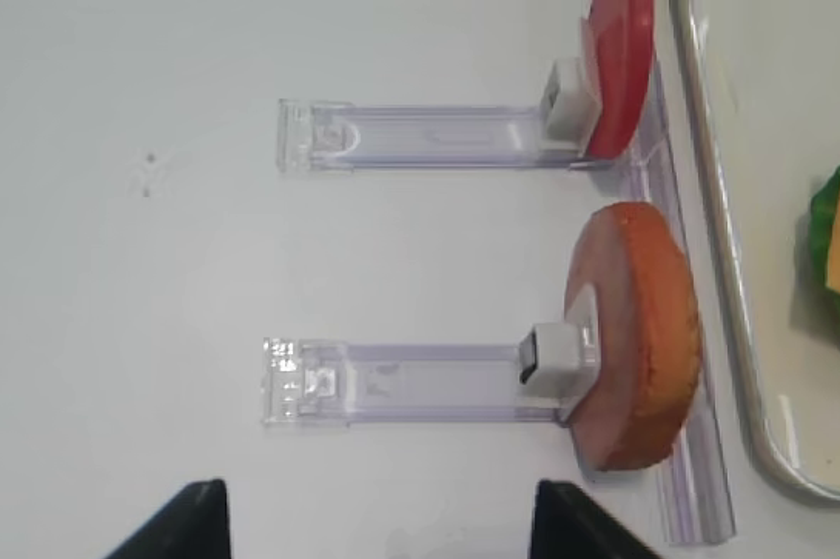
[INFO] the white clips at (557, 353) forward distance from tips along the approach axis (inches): 5.9
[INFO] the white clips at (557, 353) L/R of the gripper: right
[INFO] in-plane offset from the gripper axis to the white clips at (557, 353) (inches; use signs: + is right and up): 2.6, -1.4
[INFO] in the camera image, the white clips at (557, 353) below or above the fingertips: above
